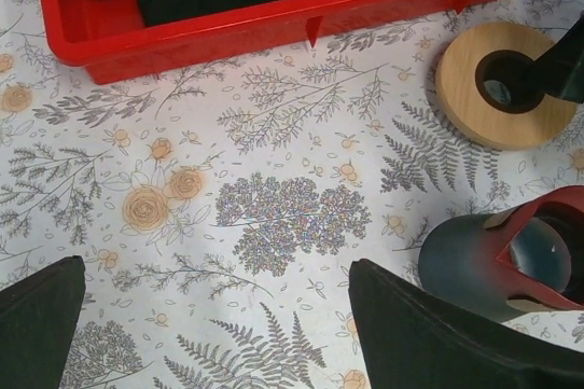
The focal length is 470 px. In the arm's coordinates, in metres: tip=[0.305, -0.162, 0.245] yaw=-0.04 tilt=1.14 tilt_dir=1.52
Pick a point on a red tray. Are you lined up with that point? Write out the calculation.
Red tray: pixel (189, 41)
Where the gripper would land if it went straight down: (216, 308)
Gap right in the picture: about -0.023 m
Gap up in the picture: about 0.199 m
Picture right, in the arm's axes = (cos(yaw), sin(yaw)) = (cos(-0.04), sin(-0.04)) = (0.999, -0.040)
Picture up, in the arm's axes = (-sin(yaw), cos(yaw)) = (0.040, 0.999)
Move = gap right * picture right + gap up * picture up = -0.023 * (0.999, -0.040) + 0.199 * (0.040, 0.999) = (-0.015, 0.200) m
Target = tip + move = (0.305, -0.162) + (-0.015, 0.200) = (0.290, 0.038) m
Distance to move = sqrt((-0.015)^2 + 0.200^2) = 0.201 m
Lined up (within 0.02 m)? 0.201 >= 0.02, so no
